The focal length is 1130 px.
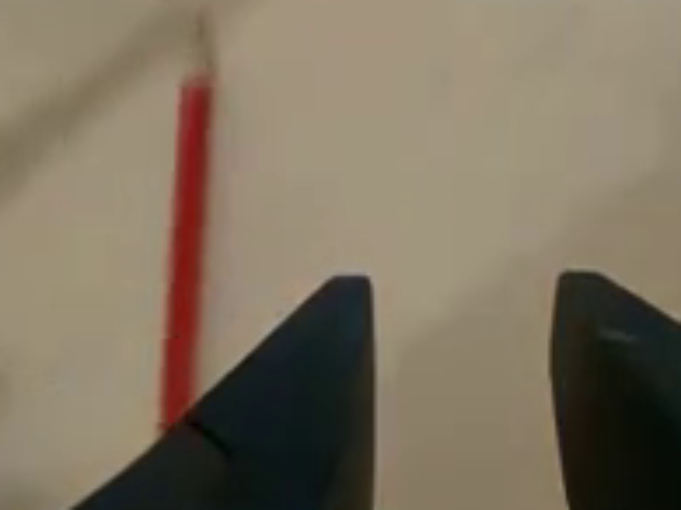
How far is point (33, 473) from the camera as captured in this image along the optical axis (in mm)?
327

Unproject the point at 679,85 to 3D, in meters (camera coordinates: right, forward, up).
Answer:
(0.080, 0.264, 0.040)

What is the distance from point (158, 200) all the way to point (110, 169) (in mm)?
17

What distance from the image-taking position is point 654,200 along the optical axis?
0.883 ft

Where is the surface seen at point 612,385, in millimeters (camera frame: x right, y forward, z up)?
(19, 81, -9)

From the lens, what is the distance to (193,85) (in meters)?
0.30

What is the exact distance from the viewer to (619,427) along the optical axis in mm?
79

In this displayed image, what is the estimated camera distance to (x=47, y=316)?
32.0 cm

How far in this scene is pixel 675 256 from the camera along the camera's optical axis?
26.9 centimetres

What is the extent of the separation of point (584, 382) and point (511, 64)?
0.652 ft

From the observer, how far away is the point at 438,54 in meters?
0.28

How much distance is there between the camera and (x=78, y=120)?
31.0 cm

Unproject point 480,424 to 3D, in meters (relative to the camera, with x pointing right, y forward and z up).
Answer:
(0.035, 0.288, -0.042)

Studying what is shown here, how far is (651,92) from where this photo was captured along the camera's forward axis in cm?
26.6

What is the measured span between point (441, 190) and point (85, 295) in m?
0.10

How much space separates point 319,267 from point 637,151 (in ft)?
0.28

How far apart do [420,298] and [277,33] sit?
0.254 feet

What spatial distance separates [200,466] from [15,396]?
0.27 m
